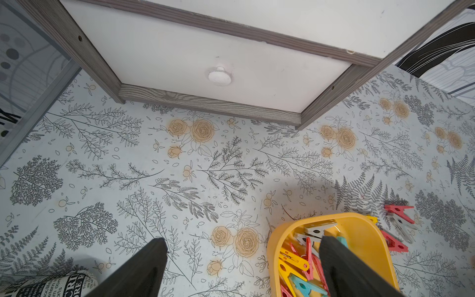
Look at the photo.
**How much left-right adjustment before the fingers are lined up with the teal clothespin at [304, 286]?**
94 mm right

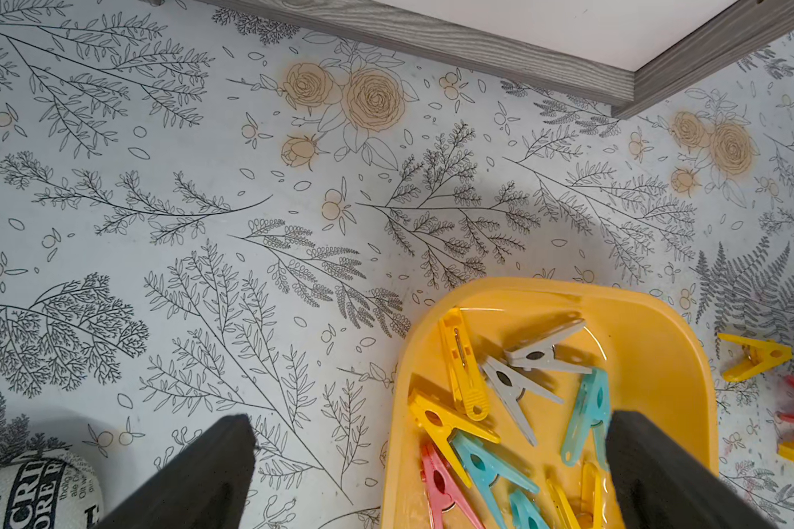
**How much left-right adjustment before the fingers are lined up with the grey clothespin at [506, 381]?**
51 mm right

